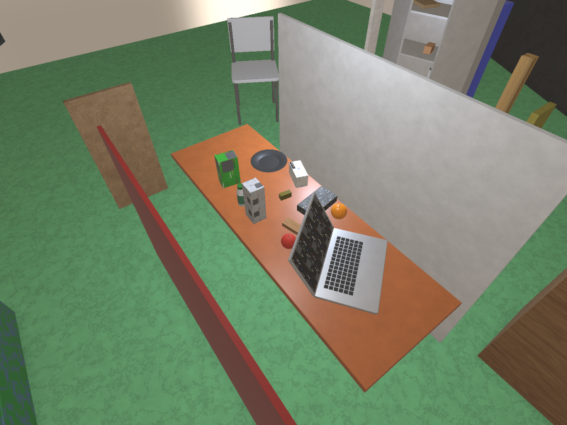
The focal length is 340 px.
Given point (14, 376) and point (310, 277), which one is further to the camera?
point (14, 376)

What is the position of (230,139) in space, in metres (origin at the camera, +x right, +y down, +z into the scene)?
(-0.307, -0.423, 1.956)

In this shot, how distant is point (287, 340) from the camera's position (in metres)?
1.890

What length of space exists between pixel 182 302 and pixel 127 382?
0.493 metres

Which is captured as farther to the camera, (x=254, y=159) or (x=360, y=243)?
(x=254, y=159)

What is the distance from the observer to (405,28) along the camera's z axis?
2.147 meters

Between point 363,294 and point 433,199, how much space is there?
0.548 m

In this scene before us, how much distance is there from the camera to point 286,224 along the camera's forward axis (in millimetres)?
1483

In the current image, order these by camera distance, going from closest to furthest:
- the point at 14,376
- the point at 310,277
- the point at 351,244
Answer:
the point at 310,277, the point at 351,244, the point at 14,376

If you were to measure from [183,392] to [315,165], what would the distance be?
146.2 cm

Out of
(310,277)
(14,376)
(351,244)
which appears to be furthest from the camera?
(14,376)

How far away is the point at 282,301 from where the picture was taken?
2.054 meters

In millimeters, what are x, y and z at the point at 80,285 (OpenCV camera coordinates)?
(-1292, 462, 2137)

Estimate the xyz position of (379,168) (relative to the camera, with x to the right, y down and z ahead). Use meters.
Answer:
(0.472, -0.218, 1.653)

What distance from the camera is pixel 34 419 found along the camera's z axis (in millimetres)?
1610

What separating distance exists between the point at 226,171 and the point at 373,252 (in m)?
0.771

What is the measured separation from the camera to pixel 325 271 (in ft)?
4.352

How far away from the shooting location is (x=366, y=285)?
128.3 centimetres

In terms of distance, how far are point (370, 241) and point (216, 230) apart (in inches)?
52.16

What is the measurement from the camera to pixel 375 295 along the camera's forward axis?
49.44 inches

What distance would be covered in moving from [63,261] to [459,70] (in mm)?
2942

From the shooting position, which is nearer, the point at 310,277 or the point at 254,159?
the point at 310,277

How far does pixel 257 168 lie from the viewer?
69.29 inches
